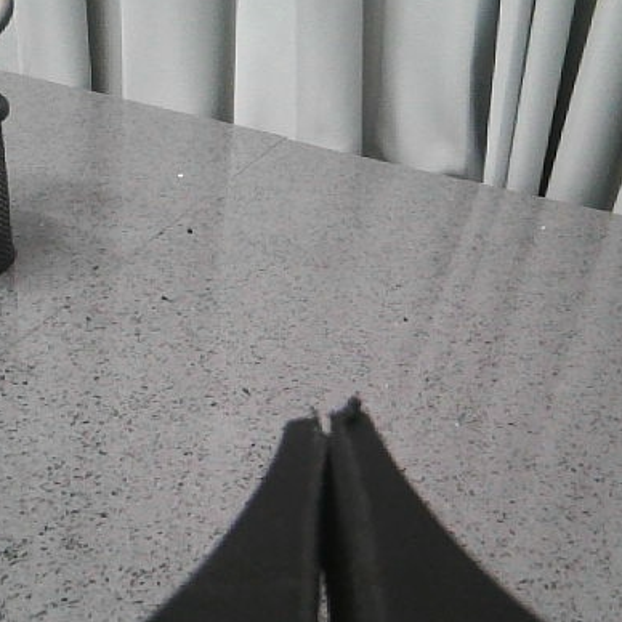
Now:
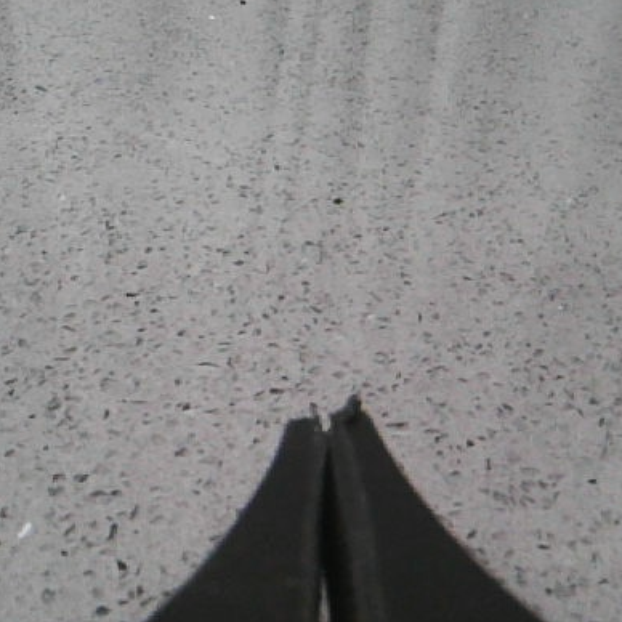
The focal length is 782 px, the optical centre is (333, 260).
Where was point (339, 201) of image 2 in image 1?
hidden
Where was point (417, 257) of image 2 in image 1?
hidden
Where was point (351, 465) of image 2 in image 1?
on the gripper
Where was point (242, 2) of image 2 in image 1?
[405, 317]
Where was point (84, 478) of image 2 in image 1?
out of view
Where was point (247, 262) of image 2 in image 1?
hidden
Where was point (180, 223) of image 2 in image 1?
hidden
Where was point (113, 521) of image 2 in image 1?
out of view
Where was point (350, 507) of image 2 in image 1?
on the gripper
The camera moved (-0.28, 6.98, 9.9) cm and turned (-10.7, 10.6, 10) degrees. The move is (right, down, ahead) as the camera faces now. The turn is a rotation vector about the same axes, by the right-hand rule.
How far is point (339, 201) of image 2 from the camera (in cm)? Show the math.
Match in image 1: hidden, so can't triangulate
Depth ≈ 24.9 cm
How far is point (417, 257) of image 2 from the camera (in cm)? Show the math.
Match in image 1: hidden, so can't triangulate
Depth ≈ 22.7 cm
